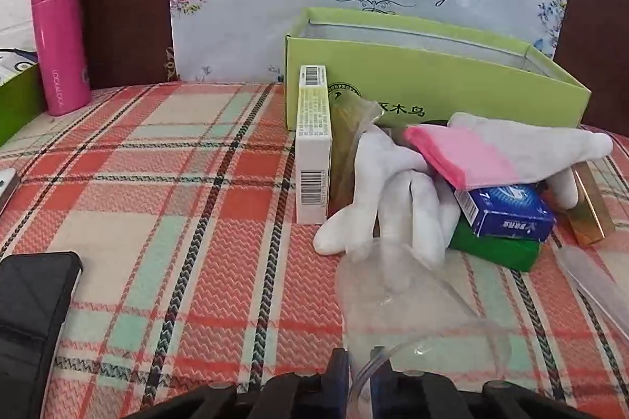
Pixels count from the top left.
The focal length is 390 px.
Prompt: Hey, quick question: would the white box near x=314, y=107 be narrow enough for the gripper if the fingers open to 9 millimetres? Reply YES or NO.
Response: NO

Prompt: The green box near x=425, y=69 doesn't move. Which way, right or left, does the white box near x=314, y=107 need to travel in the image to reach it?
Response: right

